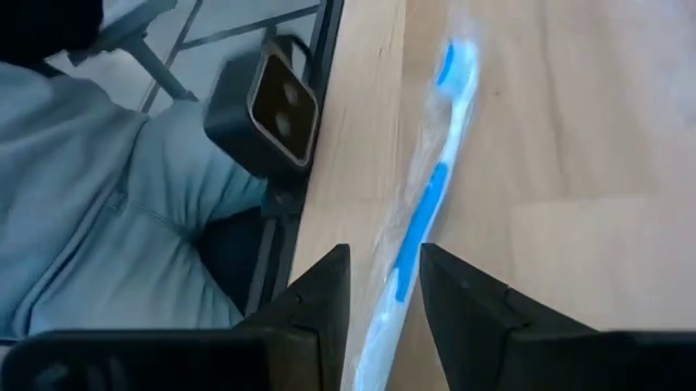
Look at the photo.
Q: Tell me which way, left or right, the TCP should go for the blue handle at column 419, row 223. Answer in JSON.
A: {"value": "right"}
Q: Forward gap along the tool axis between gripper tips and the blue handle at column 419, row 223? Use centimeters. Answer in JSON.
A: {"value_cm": 3.1}
